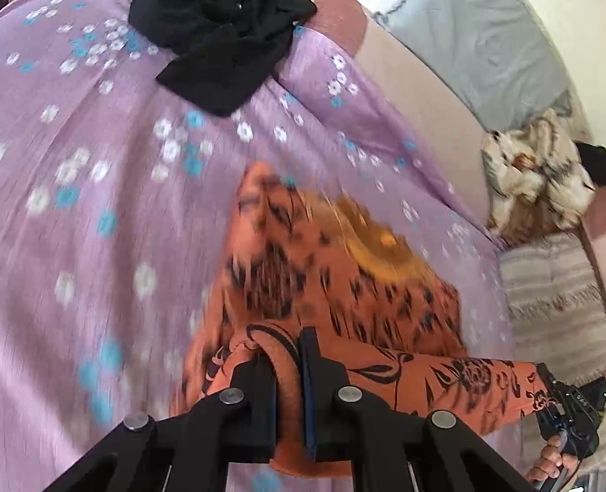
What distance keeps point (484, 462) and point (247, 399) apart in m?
0.065

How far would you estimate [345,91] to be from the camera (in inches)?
19.66

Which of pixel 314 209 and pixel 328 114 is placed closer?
pixel 314 209

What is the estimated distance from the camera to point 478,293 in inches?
24.96

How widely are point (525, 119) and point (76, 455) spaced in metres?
1.097

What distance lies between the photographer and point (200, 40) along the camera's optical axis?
0.325 m

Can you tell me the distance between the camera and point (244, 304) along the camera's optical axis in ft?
0.786

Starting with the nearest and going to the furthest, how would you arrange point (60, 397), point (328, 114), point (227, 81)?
point (60, 397), point (227, 81), point (328, 114)

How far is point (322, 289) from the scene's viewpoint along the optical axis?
1.051 feet

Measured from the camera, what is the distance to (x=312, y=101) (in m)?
0.506

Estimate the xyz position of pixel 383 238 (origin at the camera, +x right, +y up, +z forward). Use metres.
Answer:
(0.120, 0.012, 0.444)

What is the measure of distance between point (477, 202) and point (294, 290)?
0.653 meters

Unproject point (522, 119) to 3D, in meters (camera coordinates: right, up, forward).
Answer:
(0.647, 0.376, 0.670)

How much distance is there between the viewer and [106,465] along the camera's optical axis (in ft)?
0.149

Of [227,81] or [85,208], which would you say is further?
[227,81]

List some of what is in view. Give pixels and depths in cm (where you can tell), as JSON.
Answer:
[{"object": "crumpled black garment", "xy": [226, 30], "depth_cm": 34.1}, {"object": "lilac floral bedsheet", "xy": [37, 214], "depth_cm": 18.7}, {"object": "orange patterned garment", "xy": [335, 284], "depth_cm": 33.7}, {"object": "striped pillow", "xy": [554, 293]}, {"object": "grey mattress", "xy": [479, 45], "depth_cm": 52.6}, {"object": "brown-and-cream blanket", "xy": [534, 169], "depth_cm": 68.8}]

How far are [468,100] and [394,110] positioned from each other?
0.304 metres

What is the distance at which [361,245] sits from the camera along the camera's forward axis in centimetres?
40.0
